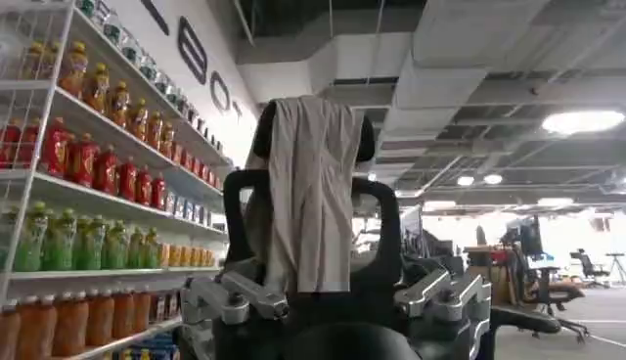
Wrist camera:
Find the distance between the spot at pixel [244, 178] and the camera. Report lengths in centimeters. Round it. 50 cm
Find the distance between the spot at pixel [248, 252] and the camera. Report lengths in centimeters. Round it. 47 cm
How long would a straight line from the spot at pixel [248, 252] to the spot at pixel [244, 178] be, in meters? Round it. 0.11 m
